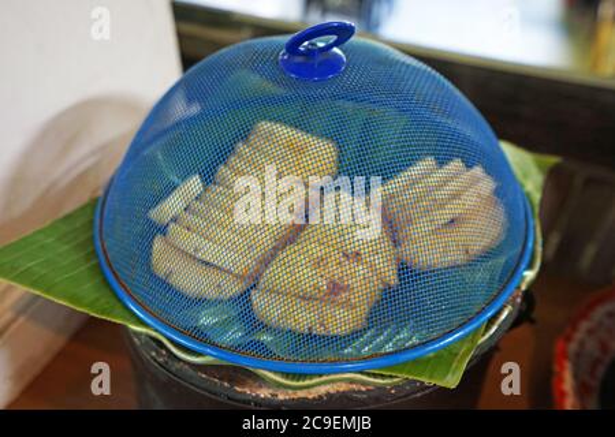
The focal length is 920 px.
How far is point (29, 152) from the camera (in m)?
0.753
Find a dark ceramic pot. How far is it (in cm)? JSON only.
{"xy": [265, 395], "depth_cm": 63.8}
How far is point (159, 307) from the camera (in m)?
0.654
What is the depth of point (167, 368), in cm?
65.7
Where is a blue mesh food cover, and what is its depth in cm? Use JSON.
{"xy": [312, 206], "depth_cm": 62.4}
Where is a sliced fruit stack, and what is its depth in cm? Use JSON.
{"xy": [215, 223], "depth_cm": 63.6}
